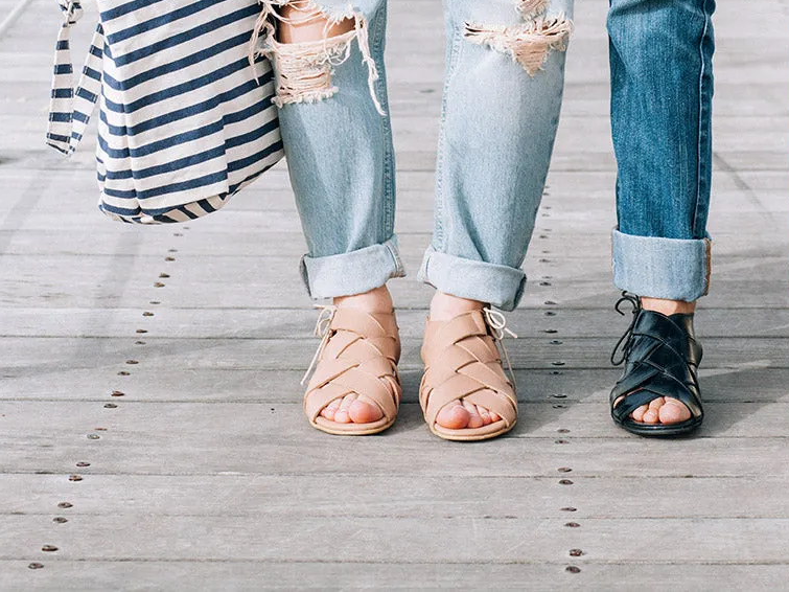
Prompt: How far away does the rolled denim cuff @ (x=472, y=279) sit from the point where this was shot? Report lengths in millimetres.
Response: 2817mm

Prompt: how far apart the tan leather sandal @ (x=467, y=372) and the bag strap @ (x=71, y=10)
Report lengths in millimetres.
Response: 602mm

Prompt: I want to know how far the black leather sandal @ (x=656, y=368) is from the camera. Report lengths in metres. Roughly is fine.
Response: 2.80m

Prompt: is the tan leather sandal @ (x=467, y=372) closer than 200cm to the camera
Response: no

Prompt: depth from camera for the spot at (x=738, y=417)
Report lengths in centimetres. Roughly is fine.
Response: 283cm

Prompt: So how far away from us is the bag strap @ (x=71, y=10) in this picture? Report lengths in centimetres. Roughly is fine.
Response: 273cm

